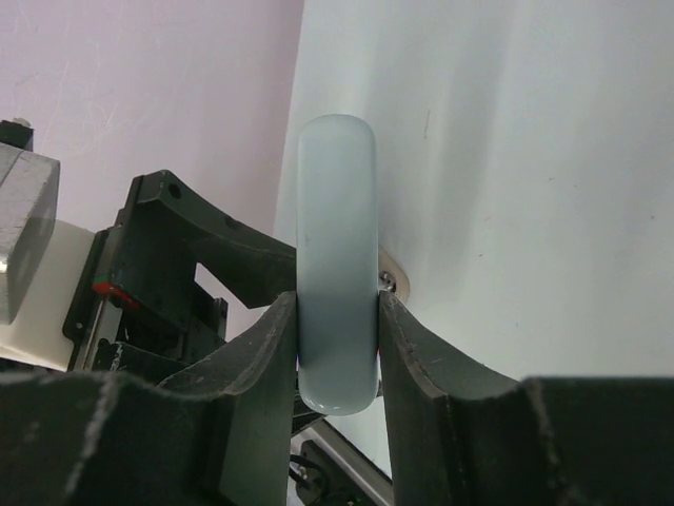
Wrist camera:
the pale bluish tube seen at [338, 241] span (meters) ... 0.100
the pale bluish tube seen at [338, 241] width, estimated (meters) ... 0.026
